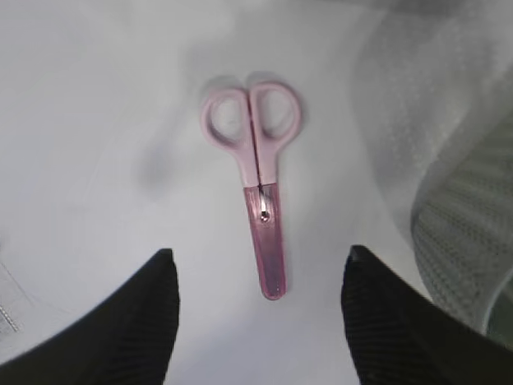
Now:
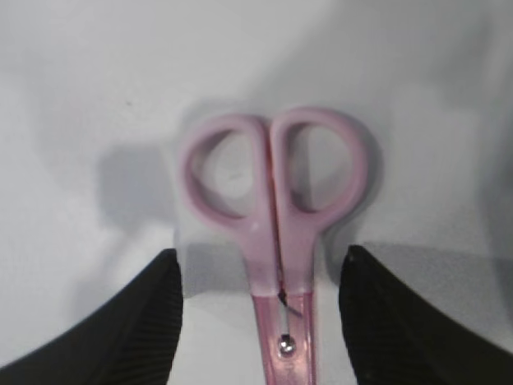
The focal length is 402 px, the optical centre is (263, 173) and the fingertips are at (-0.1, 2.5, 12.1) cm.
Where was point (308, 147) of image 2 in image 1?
[269, 106]
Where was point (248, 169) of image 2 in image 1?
[238, 117]
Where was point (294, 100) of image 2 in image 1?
[261, 78]
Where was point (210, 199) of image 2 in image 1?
[218, 134]
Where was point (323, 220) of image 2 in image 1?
[281, 142]
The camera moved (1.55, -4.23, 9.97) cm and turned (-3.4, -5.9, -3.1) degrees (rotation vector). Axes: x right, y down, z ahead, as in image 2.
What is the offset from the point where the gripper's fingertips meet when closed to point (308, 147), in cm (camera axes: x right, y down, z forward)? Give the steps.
Same point in image 1: (269, 106)
Lens distortion: small
Corrected for the turn = (269, 106) rotated by (3.4, 5.9, 3.1) degrees = (315, 82)
Shift in y = 82 − 147 = -65 px
Pixels from centre = 82 − 173 = -91 px
Depth = (focal length × move down − pixels from centre × move ahead) / shift = (402 × (-4.23) − (-91) × 9.97) / (-65) = (-1700.46 − (-907.27)) / (-65) = -793.19 / (-65) = 12.2 cm
Right of the camera = (x − centre x) × depth / focal length = (308 − 263) × 12.2 / 402 = 1.4 cm
Down from the camera = (y − centre y) × depth / focal length = (147 − 173) × 12.2 / 402 = -0.8 cm
From the fingertips = (right, down, depth) − fingertips = (1.4, -0.8, 12.2) − (-0.1, 2.5, 12.1) = (1.5, -3.3, 0.1) cm
Between the fingers? no
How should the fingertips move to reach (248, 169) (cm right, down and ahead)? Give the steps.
Same point in image 1: (238, 117)
Lens distortion: small
Corrected for the turn = (238, 117) rotated by (3.4, 5.9, 3.1) degrees = (283, 92)
Shift in y = 92 − 169 = -77 px
Pixels from centre = 92 − 173 = -81 px
Depth = (focal length × move down − pixels from centre × move ahead) / shift = (402 × (-4.23) − (-81) × 9.97) / (-77) = (-1700.46 − (-807.57)) / (-77) = -892.89 / (-77) = 11.6 cm
Right of the camera = (x − centre x) × depth / focal length = (248 − 263) × 11.6 / 402 = -0.4 cm
Down from the camera = (y − centre y) × depth / focal length = (169 − 173) × 11.6 / 402 = -0.1 cm
From the fingertips = (right, down, depth) − fingertips = (-0.4, -0.1, 11.6) − (-0.1, 2.5, 12.1) = (-0.3, -2.6, -0.5) cm
Between the fingers? no
